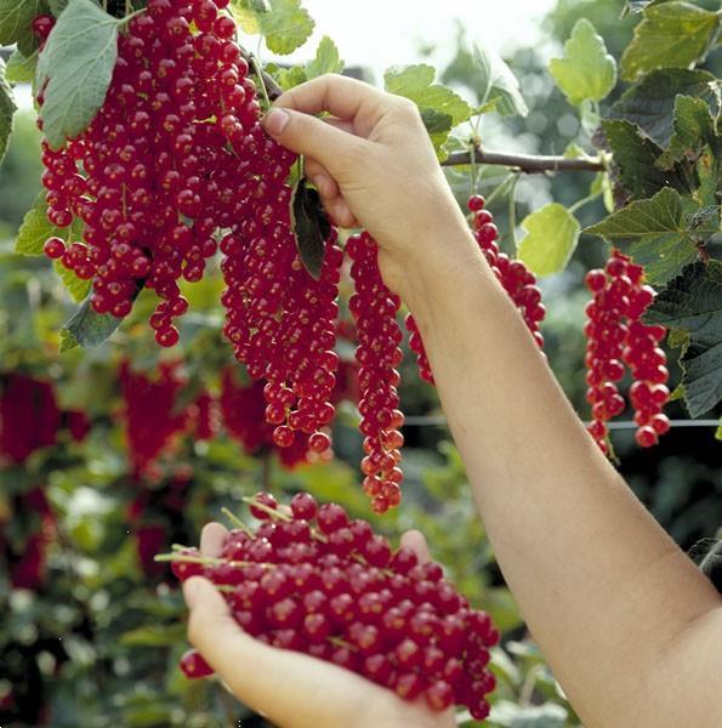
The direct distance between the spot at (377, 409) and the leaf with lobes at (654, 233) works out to 15.3 cm.
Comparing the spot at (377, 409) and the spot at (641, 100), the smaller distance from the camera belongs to the spot at (377, 409).
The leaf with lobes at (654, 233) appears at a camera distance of 74.6 cm.
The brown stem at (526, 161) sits 82.2 cm from the camera.
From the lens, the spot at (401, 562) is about 62.9 cm away.
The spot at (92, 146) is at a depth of 64.2 cm.
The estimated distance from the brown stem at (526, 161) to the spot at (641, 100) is 7.5 cm.
